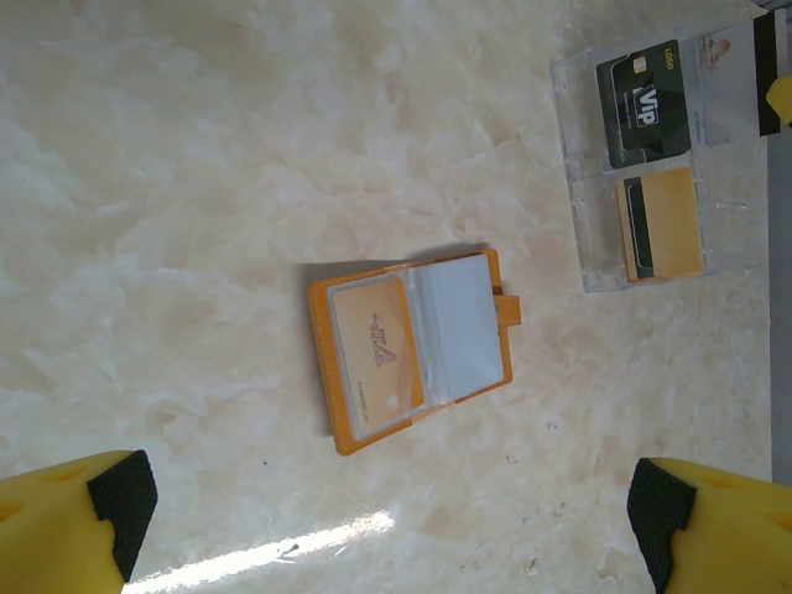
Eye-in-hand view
Input: How long does the dark card @ (x=645, y=105) measure from end to end?
A: 22.8 centimetres
B: 14.1 centimetres
C: 37.1 centimetres
D: 8.7 centimetres
Output: D
Input: what is distance of the table @ (x=186, y=186) to the camera
A: 45.0 centimetres
B: 25.5 centimetres
Output: B
Input: Depth of the orange card @ (x=378, y=360) from the viewer?
A: 10.2 centimetres
B: 51.9 centimetres
C: 17.6 centimetres
D: 30.2 centimetres
Output: D
Input: Tell me the distance between the dark card @ (x=645, y=105) and the orange card @ (x=378, y=360).
A: 126.6 centimetres
B: 61.5 centimetres
C: 29.9 centimetres
D: 260.2 centimetres
Output: C
Input: Is it the card holder @ (x=329, y=371) or the dark card @ (x=645, y=105) that's closer to the camera?
A: the card holder
B: the dark card
Output: A
Input: Let me check the distance from the table @ (x=186, y=186) to the card holder @ (x=329, y=371).
A: 27.8 centimetres
B: 12.7 centimetres
Output: B
